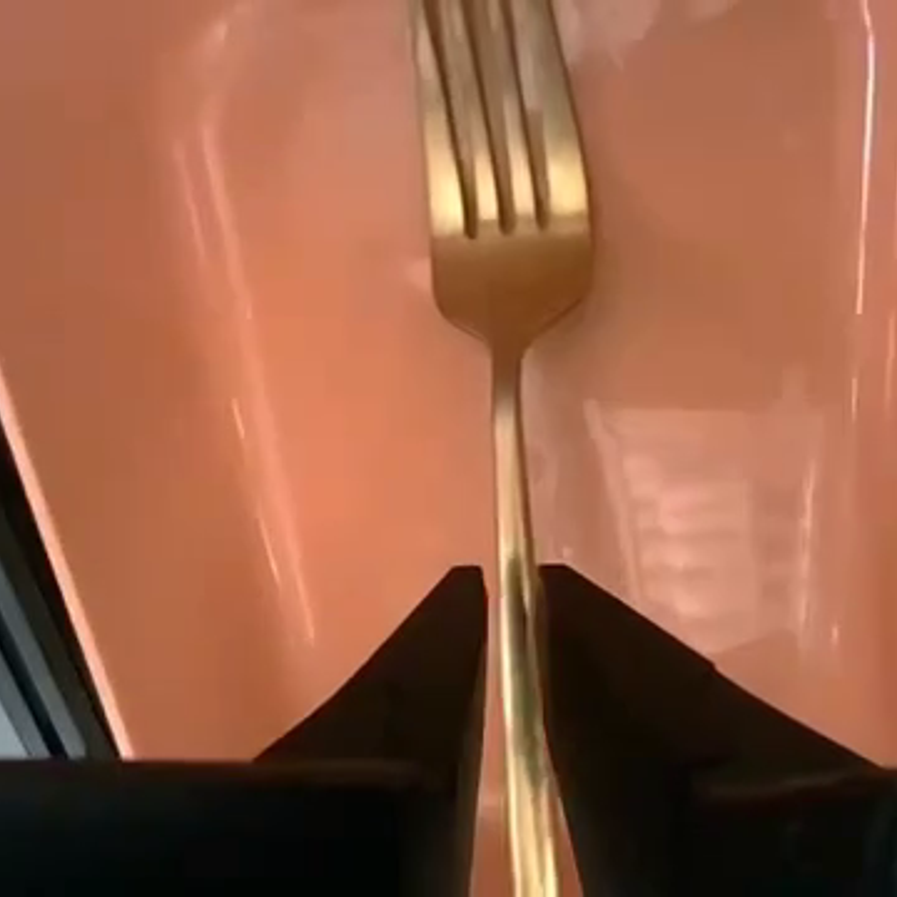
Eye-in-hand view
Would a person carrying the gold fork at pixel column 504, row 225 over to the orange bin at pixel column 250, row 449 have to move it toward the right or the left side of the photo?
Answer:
left
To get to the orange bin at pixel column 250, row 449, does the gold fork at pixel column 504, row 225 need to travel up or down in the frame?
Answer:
down
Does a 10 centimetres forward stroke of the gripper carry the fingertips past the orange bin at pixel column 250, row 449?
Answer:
yes
